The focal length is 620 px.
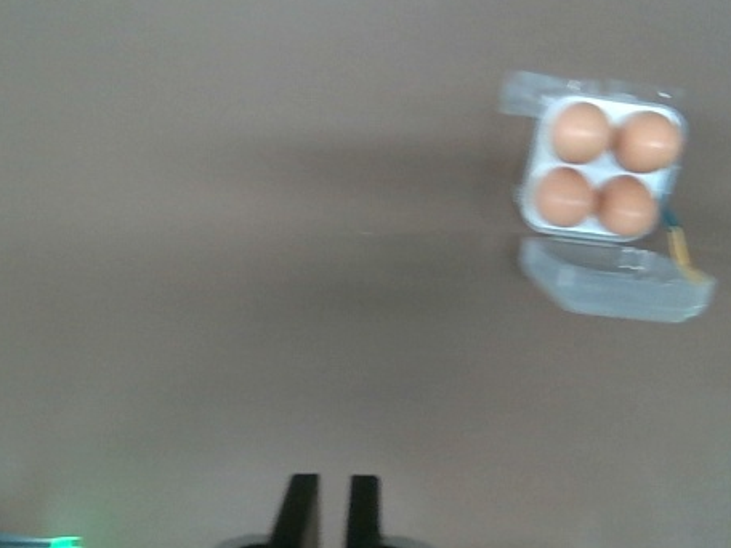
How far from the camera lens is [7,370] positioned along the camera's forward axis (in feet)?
1.671

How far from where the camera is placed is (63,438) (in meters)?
0.540

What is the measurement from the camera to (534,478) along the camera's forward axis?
22.97 inches

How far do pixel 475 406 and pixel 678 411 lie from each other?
0.190m

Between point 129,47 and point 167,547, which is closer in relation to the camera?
point 129,47

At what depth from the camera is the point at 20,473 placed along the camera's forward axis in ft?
1.815

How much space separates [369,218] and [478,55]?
5.48 inches

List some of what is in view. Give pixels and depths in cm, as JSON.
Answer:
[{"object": "box", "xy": [603, 170], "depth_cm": 43.8}]

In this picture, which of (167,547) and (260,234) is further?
(167,547)

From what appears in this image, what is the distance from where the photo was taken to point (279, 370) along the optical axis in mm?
520

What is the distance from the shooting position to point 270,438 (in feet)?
1.804

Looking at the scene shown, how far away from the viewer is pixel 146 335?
502 mm

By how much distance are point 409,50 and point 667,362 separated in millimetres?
348

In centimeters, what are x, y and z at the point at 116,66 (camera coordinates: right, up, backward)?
(-16.7, 14.0, -41.8)

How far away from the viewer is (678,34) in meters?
0.426

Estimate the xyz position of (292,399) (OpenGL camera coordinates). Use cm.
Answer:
(-6.2, -10.8, -53.3)

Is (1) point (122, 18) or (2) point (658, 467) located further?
(2) point (658, 467)

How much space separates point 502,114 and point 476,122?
1.9cm
